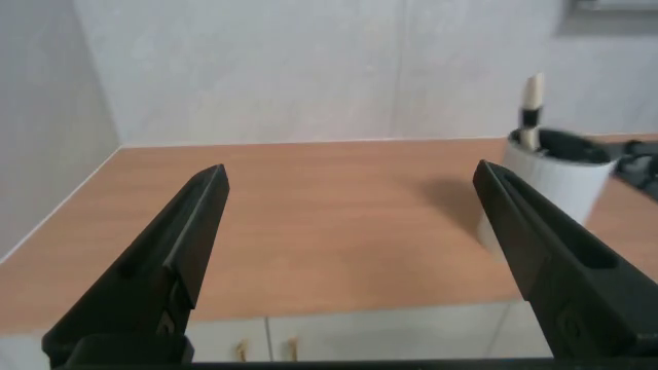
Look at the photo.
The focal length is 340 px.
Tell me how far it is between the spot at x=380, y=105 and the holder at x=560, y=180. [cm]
57 centimetres
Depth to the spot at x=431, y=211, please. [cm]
69 centimetres
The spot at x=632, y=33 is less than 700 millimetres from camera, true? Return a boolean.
false
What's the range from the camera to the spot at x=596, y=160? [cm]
48 centimetres
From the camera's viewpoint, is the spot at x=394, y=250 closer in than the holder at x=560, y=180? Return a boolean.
false
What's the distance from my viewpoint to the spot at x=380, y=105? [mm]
966 millimetres
